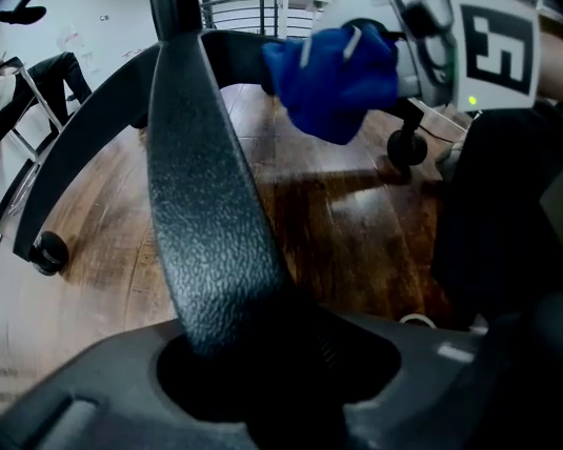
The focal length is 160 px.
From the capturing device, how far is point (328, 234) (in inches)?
6.72

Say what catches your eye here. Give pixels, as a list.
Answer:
- chair leg (205, 196)

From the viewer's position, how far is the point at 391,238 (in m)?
0.172

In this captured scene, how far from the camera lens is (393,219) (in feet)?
0.608

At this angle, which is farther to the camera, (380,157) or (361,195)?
(380,157)

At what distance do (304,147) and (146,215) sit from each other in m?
0.255

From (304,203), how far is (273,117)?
0.228 meters

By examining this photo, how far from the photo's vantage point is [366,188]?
20.7cm

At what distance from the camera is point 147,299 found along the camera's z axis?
126mm

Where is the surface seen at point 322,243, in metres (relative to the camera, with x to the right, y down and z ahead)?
(0.044, 0.020, 0.166)

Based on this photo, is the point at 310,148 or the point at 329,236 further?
the point at 310,148

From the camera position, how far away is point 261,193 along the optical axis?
0.194 metres

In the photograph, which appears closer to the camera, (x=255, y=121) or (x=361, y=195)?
(x=361, y=195)

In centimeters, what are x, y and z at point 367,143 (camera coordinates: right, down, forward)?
(16.5, -15.6, 26.4)

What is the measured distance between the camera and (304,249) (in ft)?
0.530

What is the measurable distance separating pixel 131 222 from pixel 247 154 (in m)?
0.197

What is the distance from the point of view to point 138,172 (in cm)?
21.1

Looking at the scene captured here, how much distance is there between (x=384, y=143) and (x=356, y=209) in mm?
204
